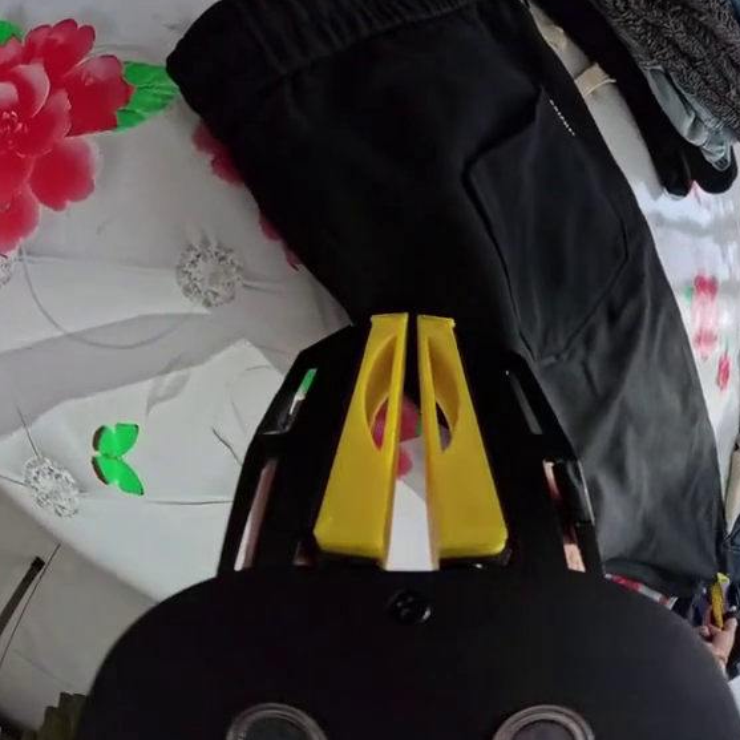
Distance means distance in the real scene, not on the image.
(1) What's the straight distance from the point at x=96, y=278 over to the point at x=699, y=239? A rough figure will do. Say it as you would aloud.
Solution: Six hundred ninety-seven millimetres.
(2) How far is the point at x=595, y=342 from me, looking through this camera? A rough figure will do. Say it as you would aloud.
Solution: Two hundred seventy-nine millimetres.
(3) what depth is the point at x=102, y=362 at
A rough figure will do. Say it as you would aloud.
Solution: One hundred seventy-four millimetres.
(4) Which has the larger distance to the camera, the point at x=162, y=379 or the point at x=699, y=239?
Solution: The point at x=699, y=239.
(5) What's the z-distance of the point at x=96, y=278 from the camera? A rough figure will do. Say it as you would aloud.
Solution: One hundred sixty-six millimetres.
